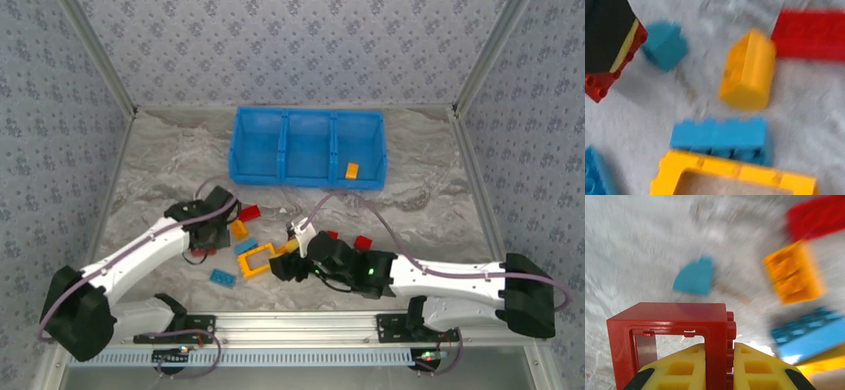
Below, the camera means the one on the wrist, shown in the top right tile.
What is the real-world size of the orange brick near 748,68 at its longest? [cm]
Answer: About 5.8cm
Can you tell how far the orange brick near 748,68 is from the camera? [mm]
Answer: About 270mm
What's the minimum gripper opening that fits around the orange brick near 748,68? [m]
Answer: About 0.037m
